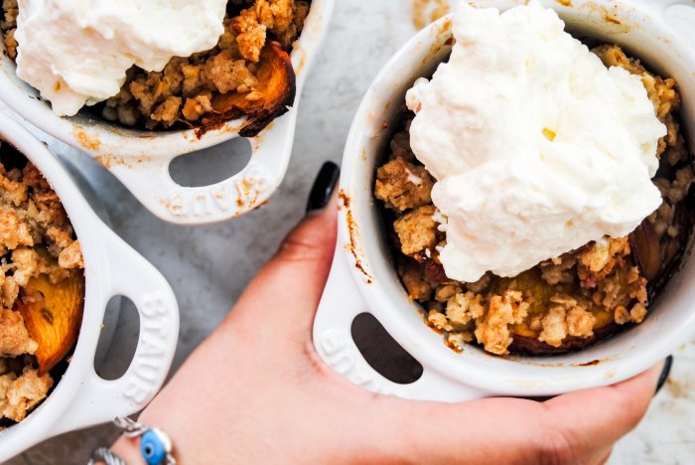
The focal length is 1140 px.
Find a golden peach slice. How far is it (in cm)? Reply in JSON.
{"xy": [53, 316], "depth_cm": 31.4}
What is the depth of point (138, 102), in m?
0.314
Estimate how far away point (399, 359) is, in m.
0.343
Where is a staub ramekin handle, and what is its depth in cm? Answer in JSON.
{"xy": [147, 348], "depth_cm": 30.5}
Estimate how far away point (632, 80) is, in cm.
28.0
